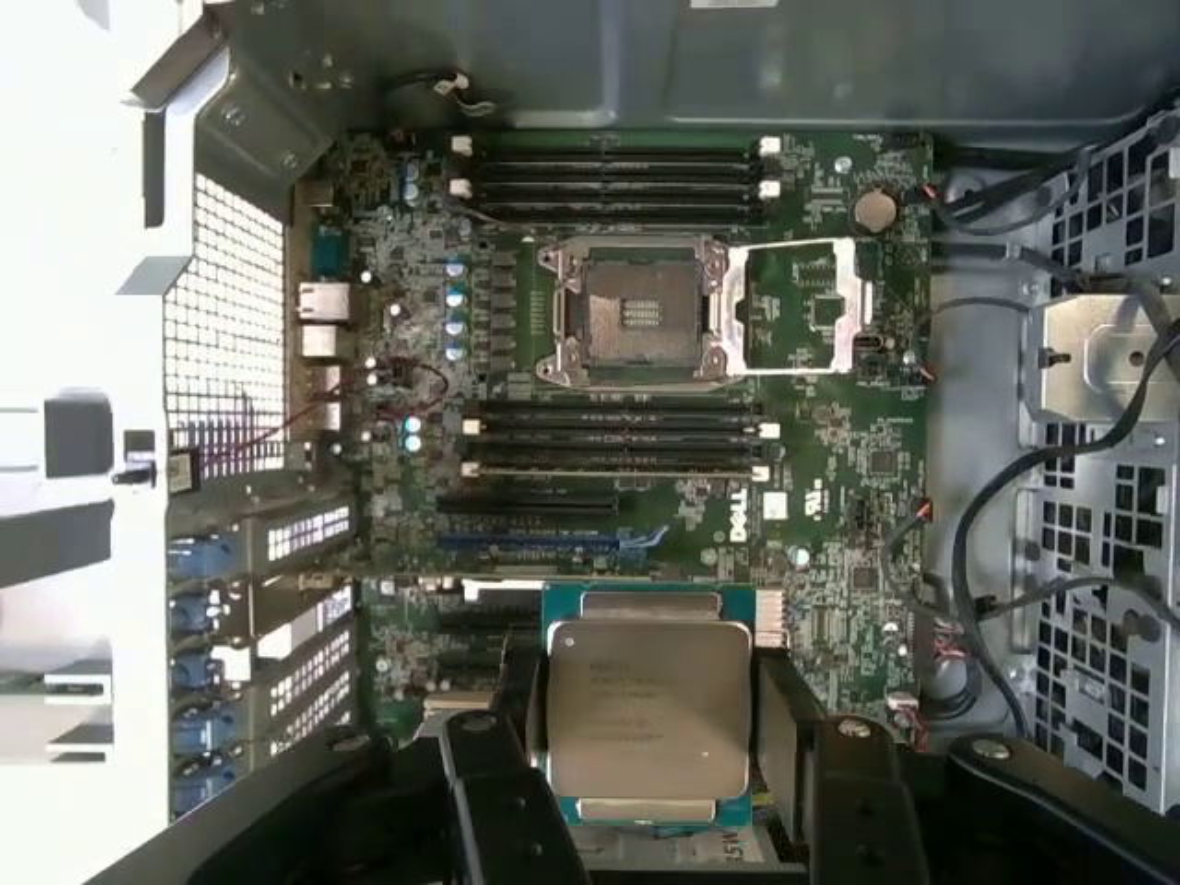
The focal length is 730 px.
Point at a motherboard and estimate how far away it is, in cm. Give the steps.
Location: (637, 367)
Edges: (343, 432), (924, 432)
Apparent span = 924 − 343 = 581 px
Physical span ≈ 29.1 cm
Distance from the camera = focal length × physical span ÷ apparent span = 730 × 29.1 ÷ 581 = 36.6 cm
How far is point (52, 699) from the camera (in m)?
0.369
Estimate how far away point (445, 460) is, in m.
0.368
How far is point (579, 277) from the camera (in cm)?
36.1
